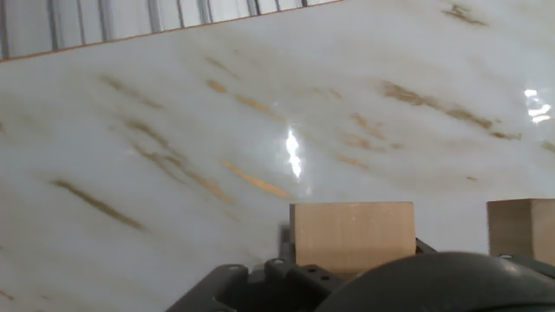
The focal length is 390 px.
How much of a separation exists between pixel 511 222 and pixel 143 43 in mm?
344

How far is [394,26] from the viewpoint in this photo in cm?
36.5

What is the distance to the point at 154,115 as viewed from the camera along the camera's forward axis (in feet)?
1.136

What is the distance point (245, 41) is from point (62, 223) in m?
0.223

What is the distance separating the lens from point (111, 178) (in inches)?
13.28

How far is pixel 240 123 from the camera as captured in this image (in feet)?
1.139

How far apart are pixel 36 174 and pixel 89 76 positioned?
0.314 feet

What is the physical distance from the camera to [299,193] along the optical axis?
340 mm

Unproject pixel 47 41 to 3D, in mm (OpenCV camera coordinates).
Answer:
(-214, -105, 356)

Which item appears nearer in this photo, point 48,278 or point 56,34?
point 48,278

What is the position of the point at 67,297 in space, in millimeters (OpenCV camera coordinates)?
(-176, 115, 322)

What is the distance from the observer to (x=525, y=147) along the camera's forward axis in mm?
351

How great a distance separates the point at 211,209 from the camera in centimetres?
33.6

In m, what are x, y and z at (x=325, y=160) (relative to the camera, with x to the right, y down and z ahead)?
(0.037, 0.003, 0.344)

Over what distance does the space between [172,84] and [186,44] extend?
39mm

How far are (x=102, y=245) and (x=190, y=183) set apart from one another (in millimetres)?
88

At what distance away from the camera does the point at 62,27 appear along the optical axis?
35.9 cm

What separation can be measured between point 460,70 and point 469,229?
0.468ft

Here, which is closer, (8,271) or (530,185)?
(8,271)

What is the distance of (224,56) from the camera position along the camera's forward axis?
0.356 m

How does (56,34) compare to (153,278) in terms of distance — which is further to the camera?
(56,34)
